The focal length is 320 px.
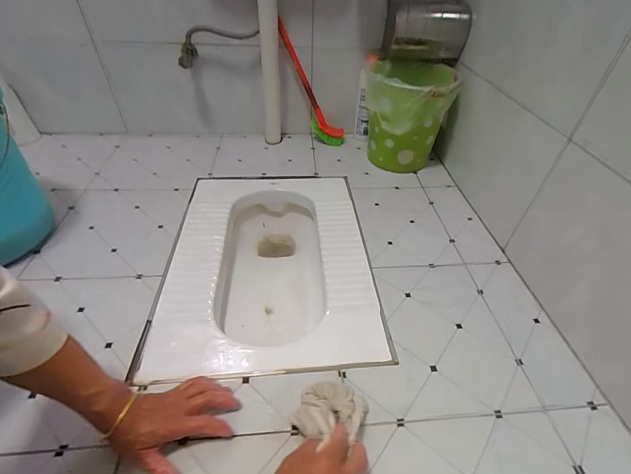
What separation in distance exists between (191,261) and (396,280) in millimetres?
434

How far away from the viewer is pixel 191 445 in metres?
0.437

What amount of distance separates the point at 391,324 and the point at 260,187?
54.1cm

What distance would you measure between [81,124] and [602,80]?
4.512 ft

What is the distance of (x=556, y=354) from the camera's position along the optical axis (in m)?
0.543

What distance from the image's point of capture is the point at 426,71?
96.7 centimetres

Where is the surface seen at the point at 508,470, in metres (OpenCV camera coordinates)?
(0.257, 0.310, 0.419)

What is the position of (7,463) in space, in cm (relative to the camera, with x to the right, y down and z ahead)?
(-39.0, 28.7, 42.3)

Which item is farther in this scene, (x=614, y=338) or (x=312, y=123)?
(x=312, y=123)

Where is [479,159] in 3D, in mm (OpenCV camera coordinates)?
(503, -236, 975)

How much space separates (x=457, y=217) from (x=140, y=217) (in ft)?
2.610

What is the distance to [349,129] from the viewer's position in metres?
1.243

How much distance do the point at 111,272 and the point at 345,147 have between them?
76.1 cm

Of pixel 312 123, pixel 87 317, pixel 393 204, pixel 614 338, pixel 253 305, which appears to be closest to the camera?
pixel 614 338

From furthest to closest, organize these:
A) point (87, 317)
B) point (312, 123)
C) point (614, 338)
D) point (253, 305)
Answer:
point (312, 123), point (253, 305), point (87, 317), point (614, 338)

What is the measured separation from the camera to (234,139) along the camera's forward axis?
3.567ft

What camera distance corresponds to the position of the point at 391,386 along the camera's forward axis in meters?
0.500

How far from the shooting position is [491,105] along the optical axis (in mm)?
912

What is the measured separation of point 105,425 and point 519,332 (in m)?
0.652

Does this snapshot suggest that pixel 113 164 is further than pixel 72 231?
Yes

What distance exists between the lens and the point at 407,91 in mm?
786

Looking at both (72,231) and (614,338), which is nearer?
(614,338)

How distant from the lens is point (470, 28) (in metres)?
0.869
